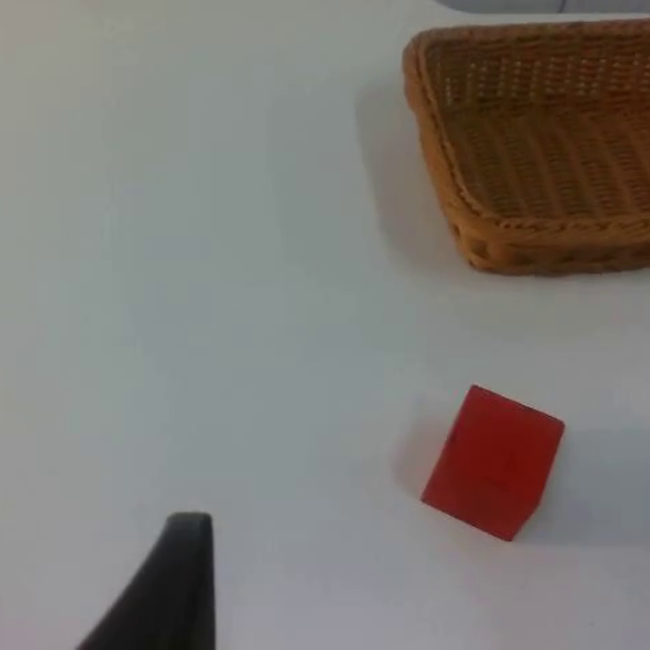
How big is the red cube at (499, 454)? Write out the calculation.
True span ≈ 6.6 cm
Endpoints: (469, 523), (522, 405)
Span in the image = √((522 - 469)² + (523 - 405)²) = 129 px
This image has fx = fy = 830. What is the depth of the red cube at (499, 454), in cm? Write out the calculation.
Distance = focal length · true span / span in the image = 830 · 6.6 / 129 = 42.5 cm
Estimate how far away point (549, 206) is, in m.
0.543
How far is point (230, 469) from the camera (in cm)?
44.6
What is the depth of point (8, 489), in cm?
43.8
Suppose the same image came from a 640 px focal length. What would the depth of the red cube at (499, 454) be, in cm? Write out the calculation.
Distance = focal length · true span / span in the image = 640 · 6.6 / 129 = 32.7 cm
